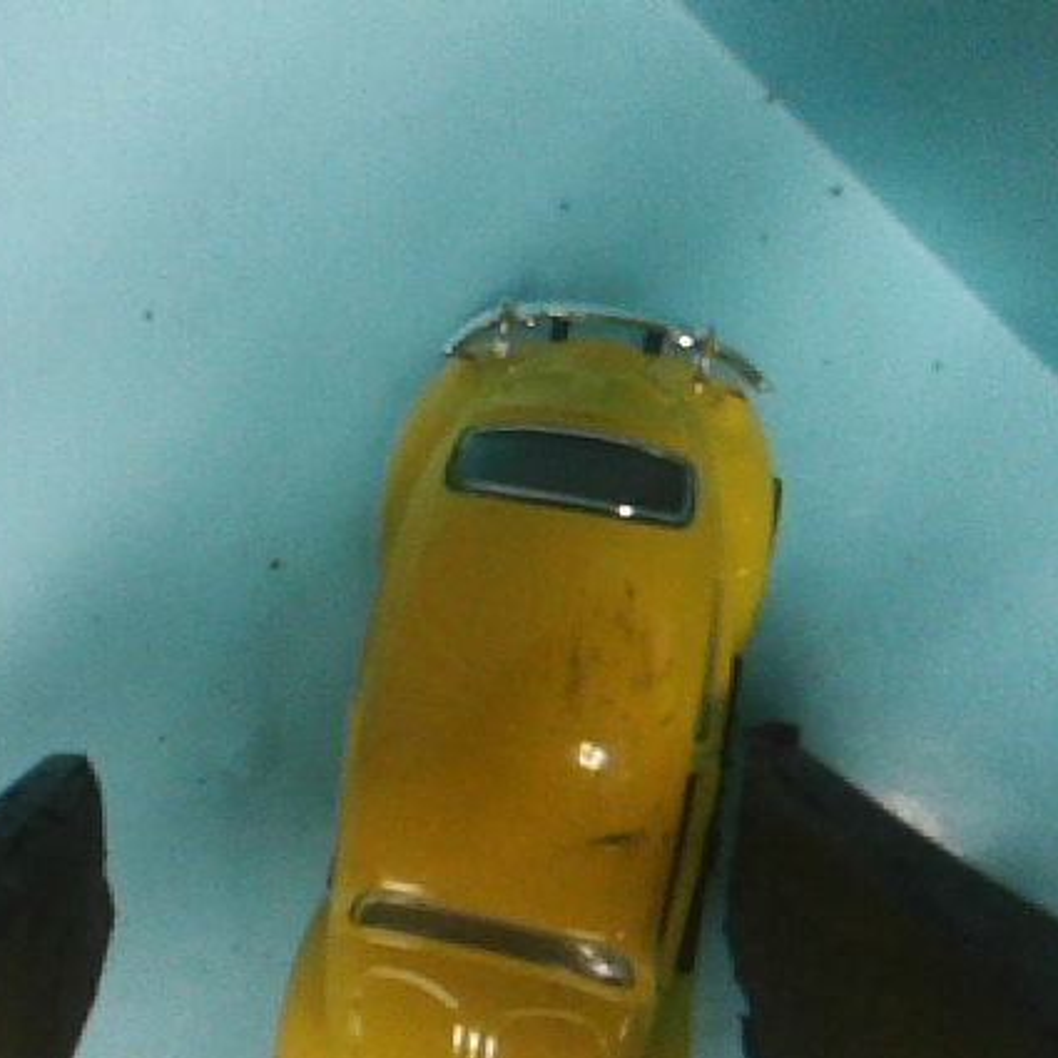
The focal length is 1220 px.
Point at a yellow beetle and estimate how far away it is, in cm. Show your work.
Location: (486, 1031)
Opposite edges: (350, 725), (719, 783)
Span in the image = √((719 − 350)² + (783 − 725)²) = 374 px
Real span ≈ 3.9 cm
Depth = focal length × real span ÷ span in the image = 1220 × 3.9 ÷ 374 = 12.7 cm
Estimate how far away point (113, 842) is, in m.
0.169
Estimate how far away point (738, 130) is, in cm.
16.1
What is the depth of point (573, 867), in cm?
11.9
